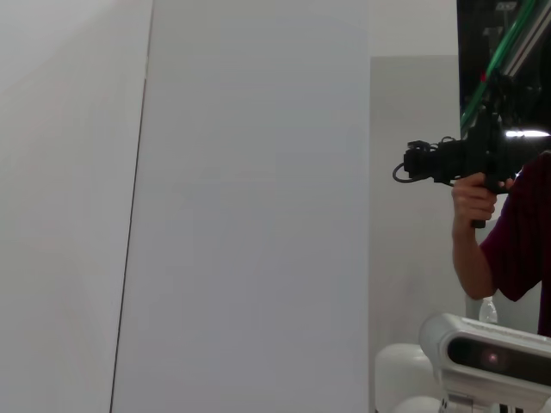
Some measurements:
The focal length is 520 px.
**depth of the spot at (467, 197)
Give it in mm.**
1058 millimeters

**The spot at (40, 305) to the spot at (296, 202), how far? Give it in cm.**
42.9 centimeters

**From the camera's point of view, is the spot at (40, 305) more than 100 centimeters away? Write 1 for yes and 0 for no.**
0

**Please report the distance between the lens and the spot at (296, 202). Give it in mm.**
890 millimeters

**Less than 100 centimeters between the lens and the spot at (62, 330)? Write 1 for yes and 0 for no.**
1

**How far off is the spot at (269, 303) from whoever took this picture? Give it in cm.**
85.6 centimeters

